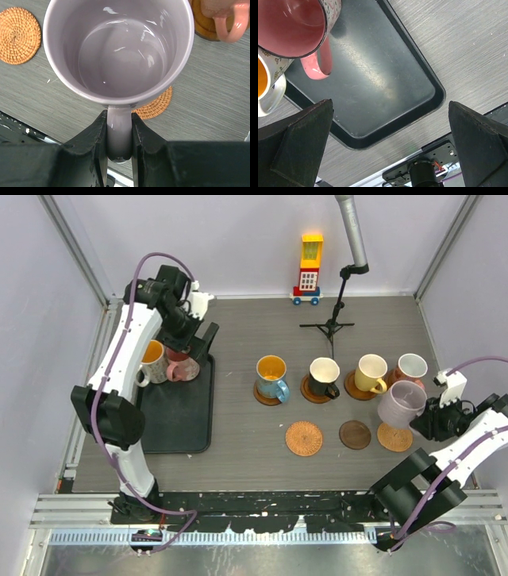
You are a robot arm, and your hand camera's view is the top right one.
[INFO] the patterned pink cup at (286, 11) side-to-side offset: left: 15.5 cm
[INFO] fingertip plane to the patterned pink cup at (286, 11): 18.1 cm
